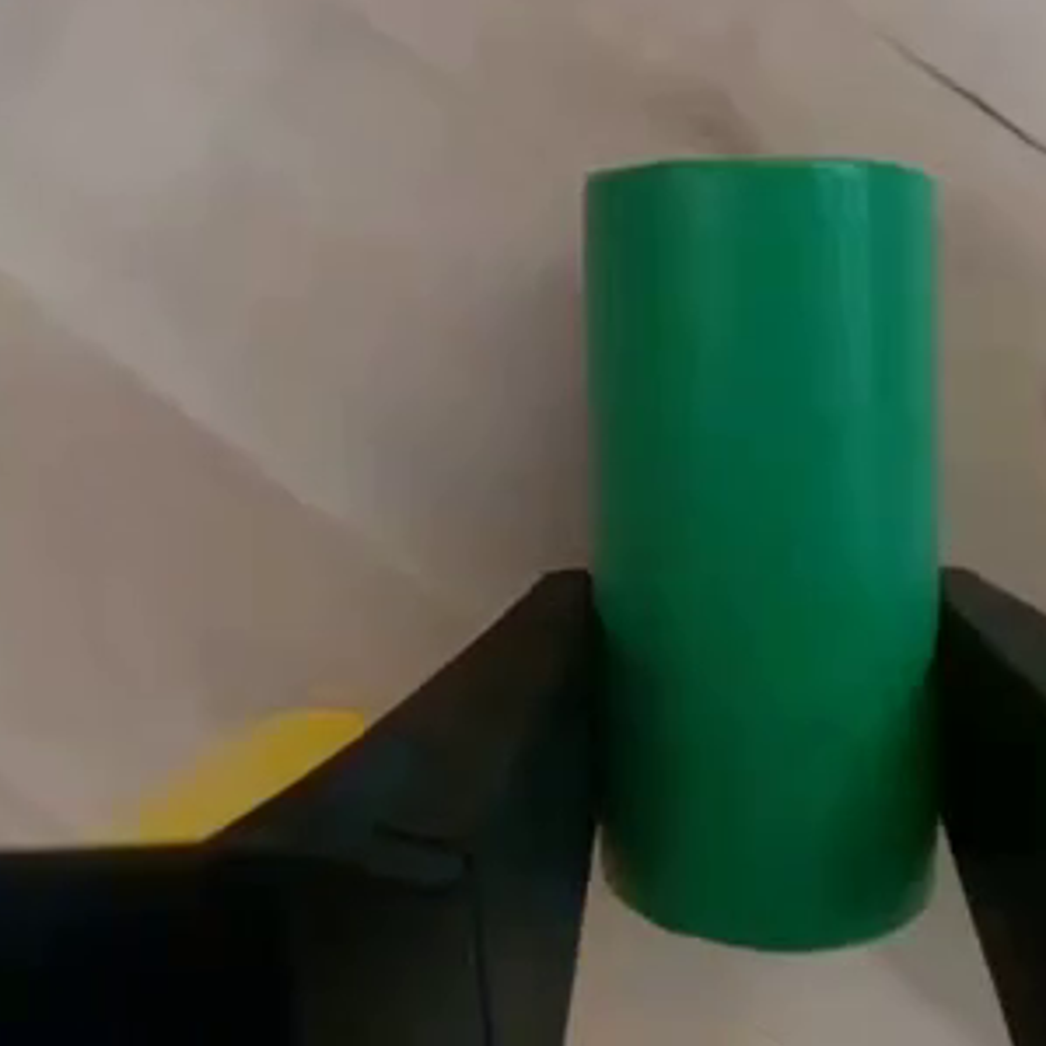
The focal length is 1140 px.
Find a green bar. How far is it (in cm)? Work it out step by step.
Location: (764, 400)
Edge pixels: (759, 161), (768, 945)
Span in the image = √((768 - 759)² + (945 - 161)²) = 784 px
Real span ≈ 6.1 cm
Distance = focal length · real span / span in the image = 1140 · 6.1 / 784 = 8.9 cm
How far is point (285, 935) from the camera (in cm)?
3.6
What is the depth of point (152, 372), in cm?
12.0
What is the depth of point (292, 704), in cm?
12.3
